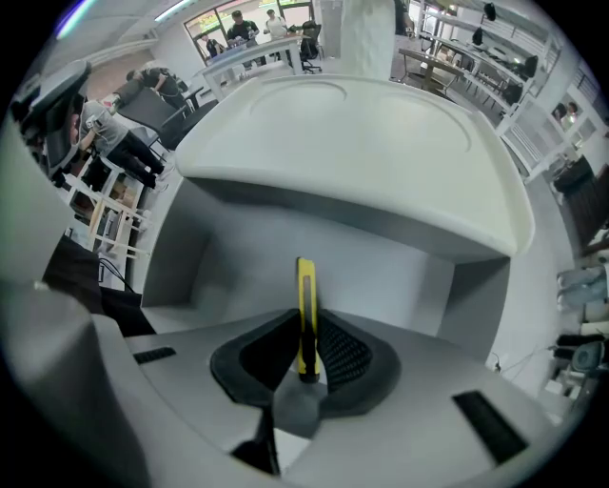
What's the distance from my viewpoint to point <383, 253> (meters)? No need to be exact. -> 0.10 meters
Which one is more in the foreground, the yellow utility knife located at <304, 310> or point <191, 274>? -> the yellow utility knife located at <304, 310>
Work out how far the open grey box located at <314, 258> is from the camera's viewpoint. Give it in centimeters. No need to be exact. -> 11 centimeters
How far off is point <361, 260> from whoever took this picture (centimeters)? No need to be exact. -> 10 centimeters
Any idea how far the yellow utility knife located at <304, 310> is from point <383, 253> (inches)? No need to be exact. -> 3 inches
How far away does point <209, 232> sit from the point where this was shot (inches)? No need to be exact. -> 5 inches
